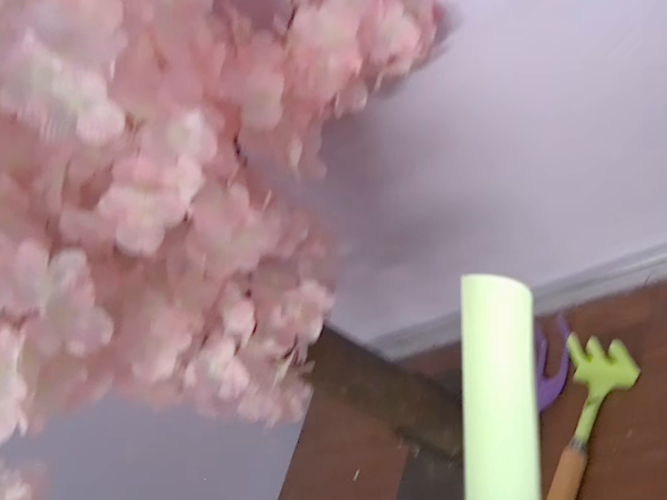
Question: Quick one: how much further out is the surface at <422, 140> than the surface at <185, 326>? Tell me briefly.
Answer: The surface at <422, 140> sits 4.3 in further back.

Question: Estimate the real-world distance between the surface at <422, 140> and the surface at <651, 399>. Tell me briefly.
Answer: 11.6 in or so.

Question: What's the as-the-crow-flies distance from the surface at <152, 67> to the surface at <35, 242>? Tell me briefly.
Answer: It comes to 4.2 in.

Question: How far back from the lens is the surface at <334, 98>? Tell me briefly.
Answer: Around 18.3 in.

